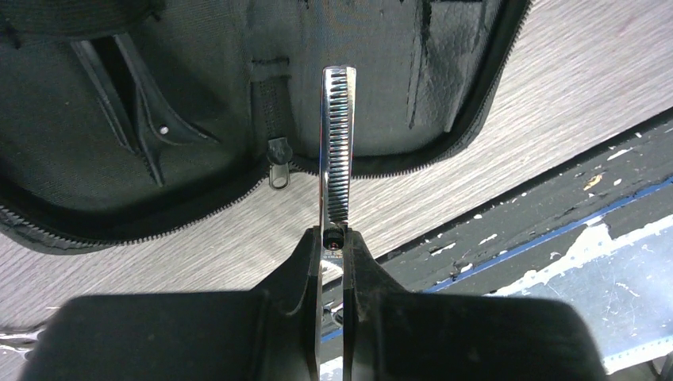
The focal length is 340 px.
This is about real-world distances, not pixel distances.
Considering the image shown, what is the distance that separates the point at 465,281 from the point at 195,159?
0.220 meters

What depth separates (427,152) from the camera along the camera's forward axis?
0.173m

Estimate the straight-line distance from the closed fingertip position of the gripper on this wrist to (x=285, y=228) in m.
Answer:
0.059

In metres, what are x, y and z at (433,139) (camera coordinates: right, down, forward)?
(0.048, -0.026, 0.171)

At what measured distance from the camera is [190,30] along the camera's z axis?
11.7 cm

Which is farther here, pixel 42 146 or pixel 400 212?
pixel 400 212

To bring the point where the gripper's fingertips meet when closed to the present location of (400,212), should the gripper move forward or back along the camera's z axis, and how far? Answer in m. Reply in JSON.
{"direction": "forward", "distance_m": 0.060}

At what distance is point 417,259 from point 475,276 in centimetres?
5.9

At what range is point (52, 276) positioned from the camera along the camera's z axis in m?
0.195

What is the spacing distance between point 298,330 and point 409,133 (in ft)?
0.408

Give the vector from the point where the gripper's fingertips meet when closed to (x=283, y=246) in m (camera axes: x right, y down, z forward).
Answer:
(-0.029, 0.016, 0.062)

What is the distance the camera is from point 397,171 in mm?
173

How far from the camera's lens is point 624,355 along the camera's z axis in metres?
0.497

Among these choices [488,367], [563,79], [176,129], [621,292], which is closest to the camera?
[488,367]

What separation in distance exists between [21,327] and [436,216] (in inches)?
10.99

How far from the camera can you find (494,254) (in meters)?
0.259

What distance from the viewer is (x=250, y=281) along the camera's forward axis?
230 mm

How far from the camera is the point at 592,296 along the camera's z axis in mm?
335

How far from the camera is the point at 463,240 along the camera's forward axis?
0.788 feet

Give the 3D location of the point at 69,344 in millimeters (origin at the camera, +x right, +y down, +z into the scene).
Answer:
(-24, 14, 31)

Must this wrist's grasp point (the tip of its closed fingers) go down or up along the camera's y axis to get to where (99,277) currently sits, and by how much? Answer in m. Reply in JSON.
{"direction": "down", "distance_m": 0.033}

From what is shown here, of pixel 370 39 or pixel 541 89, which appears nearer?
pixel 370 39

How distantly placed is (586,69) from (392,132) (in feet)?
0.320

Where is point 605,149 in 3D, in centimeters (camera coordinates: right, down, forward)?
(16.1, -2.5, 20.3)

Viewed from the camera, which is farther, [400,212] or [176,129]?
[400,212]

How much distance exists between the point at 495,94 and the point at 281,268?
0.431 feet

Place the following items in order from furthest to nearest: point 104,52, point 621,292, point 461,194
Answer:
point 621,292 → point 461,194 → point 104,52
